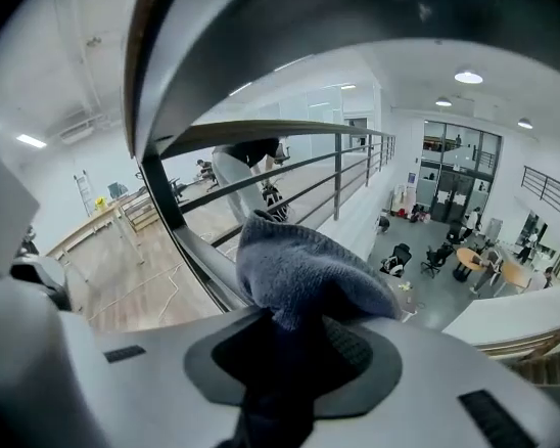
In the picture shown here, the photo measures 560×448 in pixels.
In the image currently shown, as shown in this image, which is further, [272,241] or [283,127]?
[283,127]

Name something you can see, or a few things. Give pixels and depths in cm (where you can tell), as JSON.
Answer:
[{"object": "handrail", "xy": [322, 13]}, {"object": "grey-blue cloth", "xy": [307, 273], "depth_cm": 8.8}]

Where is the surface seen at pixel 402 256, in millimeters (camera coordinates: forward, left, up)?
(3283, -3170, -828)

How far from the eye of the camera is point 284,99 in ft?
15.310

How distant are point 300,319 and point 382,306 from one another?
56mm

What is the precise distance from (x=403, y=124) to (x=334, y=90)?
12.241 ft

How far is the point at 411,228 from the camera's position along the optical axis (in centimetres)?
544.6

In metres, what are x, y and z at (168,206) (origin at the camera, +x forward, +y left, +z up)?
(0.310, 0.252, 0.041)

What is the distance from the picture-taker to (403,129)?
4.837 m

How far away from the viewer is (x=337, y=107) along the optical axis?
3.844 metres

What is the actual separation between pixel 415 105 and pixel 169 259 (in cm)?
859.1

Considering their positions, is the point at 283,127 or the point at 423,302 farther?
the point at 423,302

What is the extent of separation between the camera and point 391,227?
18.817ft

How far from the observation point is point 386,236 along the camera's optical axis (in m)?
5.280

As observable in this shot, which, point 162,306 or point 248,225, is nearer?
point 248,225

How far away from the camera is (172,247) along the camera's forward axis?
1924 millimetres

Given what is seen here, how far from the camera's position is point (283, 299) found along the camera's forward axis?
0.091 metres

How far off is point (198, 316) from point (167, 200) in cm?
105.2
